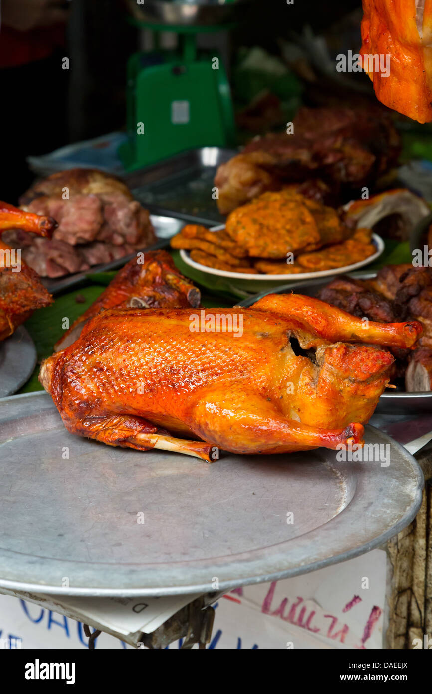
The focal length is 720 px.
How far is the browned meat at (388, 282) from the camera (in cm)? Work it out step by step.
Endpoints: (410, 263), (389, 299)
Physical span ≈ 12.8 cm
Apparent span = sqrt((410 - 389)^2 + (299 - 263)^2) = 42 px
Distance = focal length * physical span / apparent span = 720 * 12.8 / 42 = 219.4 cm
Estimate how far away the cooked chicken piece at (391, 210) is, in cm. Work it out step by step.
Endpoints: (350, 226), (426, 202)
Physical span ≈ 34.9 cm
Apparent span = sqrt((426 - 350)^2 + (226 - 202)^2) = 80 px
Distance = focal length * physical span / apparent span = 720 * 34.9 / 80 = 314.1 cm
